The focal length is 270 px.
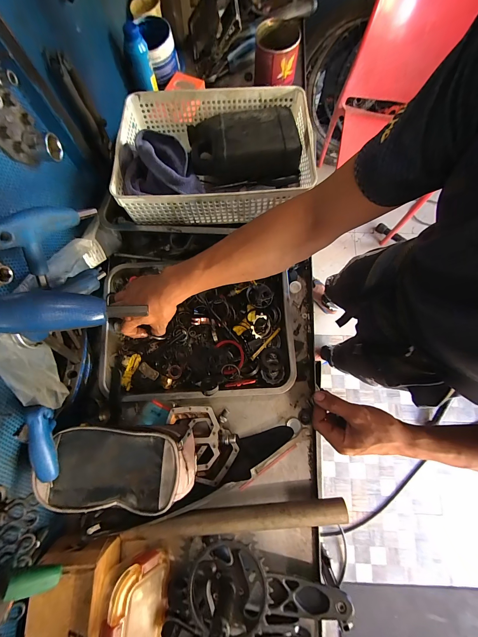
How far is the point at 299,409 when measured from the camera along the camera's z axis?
50.0 centimetres

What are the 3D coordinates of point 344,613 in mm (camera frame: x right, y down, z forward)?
(156, 435, 394)

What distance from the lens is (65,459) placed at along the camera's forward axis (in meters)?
0.353

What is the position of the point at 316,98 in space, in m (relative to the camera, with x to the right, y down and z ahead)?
(0.411, -1.163, 1.408)

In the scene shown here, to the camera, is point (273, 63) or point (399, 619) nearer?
point (273, 63)

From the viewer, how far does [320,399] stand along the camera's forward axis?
1.263 ft

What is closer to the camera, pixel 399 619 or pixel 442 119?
pixel 442 119

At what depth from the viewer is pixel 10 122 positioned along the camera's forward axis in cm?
32.4

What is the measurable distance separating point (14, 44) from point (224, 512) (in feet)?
2.267

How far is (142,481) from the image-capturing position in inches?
13.75

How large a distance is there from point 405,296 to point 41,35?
664 millimetres

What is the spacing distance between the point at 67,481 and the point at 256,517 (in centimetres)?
28.0

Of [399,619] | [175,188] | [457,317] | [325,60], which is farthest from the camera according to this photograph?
[325,60]

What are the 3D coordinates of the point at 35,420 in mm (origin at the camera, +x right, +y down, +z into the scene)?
(-225, 113, 295)

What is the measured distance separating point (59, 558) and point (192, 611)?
20.9cm

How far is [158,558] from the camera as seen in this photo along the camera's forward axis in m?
0.408

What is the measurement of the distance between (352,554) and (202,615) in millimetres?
1112

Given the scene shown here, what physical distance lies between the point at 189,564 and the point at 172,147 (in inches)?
27.19

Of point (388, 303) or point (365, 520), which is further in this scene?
point (365, 520)

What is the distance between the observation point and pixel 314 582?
0.414 meters

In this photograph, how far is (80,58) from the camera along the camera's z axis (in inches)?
18.12

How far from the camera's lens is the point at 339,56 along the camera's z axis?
4.176ft

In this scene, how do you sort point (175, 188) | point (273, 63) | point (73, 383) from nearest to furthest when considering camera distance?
point (73, 383), point (175, 188), point (273, 63)
